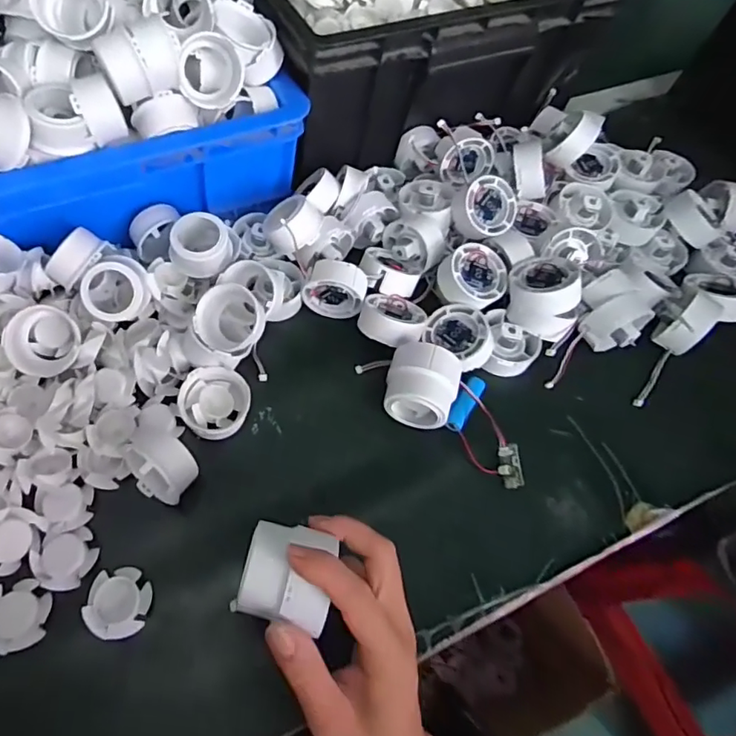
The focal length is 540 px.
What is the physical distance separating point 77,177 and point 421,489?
14.07 inches

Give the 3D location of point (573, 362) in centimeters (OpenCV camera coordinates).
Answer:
(17.2, -0.7, 49.2)

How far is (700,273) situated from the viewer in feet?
1.825

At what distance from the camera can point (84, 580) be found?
1.140 feet

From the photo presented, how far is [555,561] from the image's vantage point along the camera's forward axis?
0.410 m

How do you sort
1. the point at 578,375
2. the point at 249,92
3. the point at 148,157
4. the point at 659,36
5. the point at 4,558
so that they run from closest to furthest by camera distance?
the point at 4,558
the point at 148,157
the point at 249,92
the point at 578,375
the point at 659,36

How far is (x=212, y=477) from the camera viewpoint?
0.402 metres

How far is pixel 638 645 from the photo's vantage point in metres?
0.963

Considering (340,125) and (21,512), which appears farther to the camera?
(340,125)

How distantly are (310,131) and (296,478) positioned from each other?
0.335 meters

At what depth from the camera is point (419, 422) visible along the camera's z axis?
43.6 centimetres

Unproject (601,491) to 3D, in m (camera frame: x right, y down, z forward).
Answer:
(0.172, 0.091, 0.447)

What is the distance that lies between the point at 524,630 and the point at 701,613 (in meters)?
0.341

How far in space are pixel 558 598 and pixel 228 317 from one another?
755 millimetres

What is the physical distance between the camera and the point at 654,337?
51.2 cm

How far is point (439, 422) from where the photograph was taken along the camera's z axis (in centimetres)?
42.2

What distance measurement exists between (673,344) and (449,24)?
33.5cm

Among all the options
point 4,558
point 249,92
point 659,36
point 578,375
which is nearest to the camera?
point 4,558

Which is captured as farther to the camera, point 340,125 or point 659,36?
point 659,36

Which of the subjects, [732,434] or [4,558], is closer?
[4,558]

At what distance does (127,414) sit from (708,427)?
1.550 feet

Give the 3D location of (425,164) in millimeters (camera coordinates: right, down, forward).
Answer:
(57, -213, 556)

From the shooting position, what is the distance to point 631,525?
439mm
